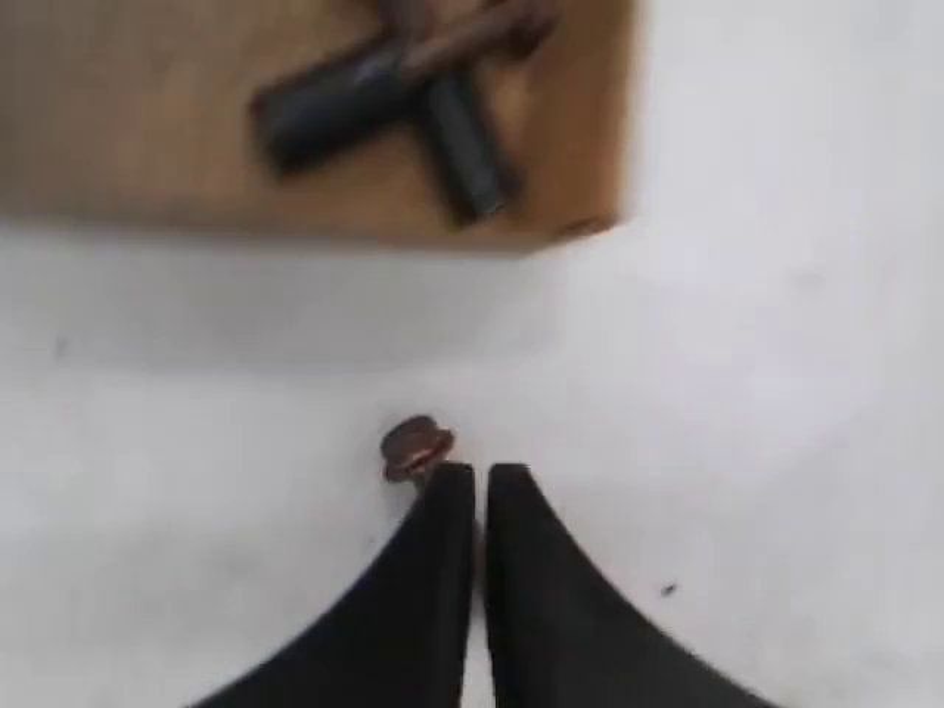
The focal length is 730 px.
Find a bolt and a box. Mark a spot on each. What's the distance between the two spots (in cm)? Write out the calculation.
Bolt: pixel (416, 447), depth: about 19.3 cm
Box: pixel (148, 164), depth: about 18.1 cm
Gap in the image plane: about 9.7 cm
Depth gap = 19.3 - 18.1 = 1.2 cm
Straight-line distance = sqrt(gap in the image plane^2 + depth gap^2) = sqrt(9.7^2 + 1.2^2) = 9.8 cm
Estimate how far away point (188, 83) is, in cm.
18.5
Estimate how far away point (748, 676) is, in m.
0.252
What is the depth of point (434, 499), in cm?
10.1
